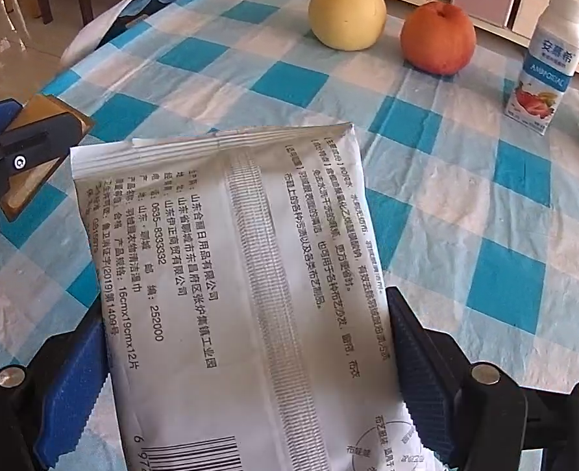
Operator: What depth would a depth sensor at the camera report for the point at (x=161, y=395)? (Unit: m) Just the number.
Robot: 0.090
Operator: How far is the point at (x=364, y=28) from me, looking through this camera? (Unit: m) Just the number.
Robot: 0.340
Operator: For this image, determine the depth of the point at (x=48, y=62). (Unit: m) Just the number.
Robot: 1.156
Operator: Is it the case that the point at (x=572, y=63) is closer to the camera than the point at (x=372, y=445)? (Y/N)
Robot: N
